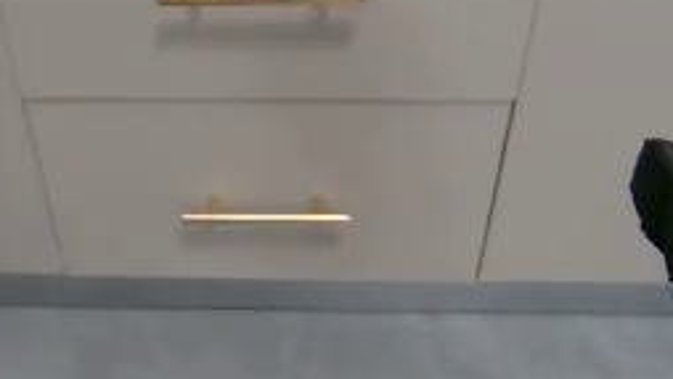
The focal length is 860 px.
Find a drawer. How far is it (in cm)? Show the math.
Location: (388, 165)
Endpoints: (49, 192), (491, 192)
Span in pixels = 491 - 49 = 442 px
Real span ≈ 38.6 cm
Distance = focal length * real span / span in pixels = 860 * 38.6 / 442 = 75.1 cm
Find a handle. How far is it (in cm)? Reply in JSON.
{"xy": [205, 218], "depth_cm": 74.4}
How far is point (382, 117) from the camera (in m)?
0.682
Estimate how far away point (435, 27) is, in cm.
62.6
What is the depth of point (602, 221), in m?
0.745
